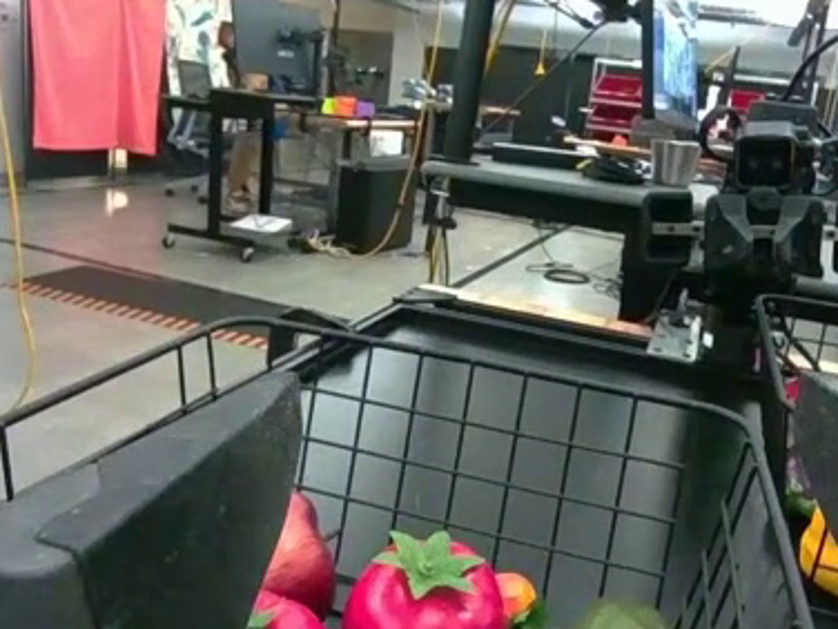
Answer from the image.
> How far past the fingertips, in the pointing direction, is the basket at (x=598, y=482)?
Approximately 34.1 cm.
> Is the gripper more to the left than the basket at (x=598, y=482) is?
Yes.
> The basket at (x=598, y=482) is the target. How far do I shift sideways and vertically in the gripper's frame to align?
Right by 6.8 cm / down by 26.1 cm.
